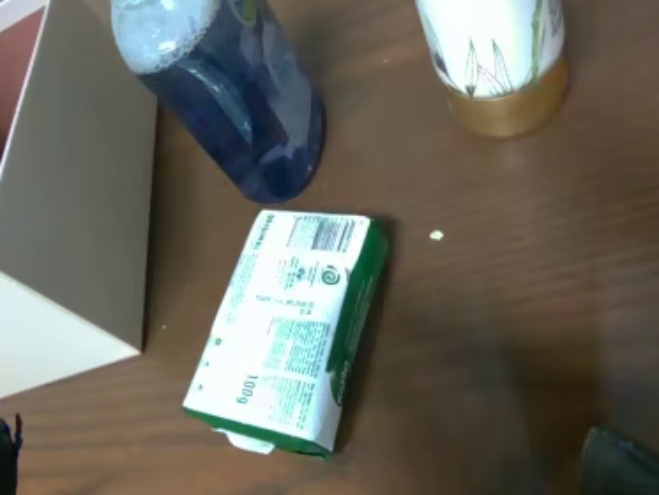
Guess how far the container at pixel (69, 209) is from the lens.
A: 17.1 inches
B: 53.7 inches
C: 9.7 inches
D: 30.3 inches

C

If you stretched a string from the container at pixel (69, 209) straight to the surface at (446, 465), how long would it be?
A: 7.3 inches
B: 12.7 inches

A

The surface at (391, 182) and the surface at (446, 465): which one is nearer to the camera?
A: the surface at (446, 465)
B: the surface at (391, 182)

A

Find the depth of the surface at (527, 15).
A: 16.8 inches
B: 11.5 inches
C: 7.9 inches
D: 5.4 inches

C

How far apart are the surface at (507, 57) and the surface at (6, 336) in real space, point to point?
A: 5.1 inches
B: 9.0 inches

B

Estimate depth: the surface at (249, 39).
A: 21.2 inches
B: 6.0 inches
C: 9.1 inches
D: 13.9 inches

C

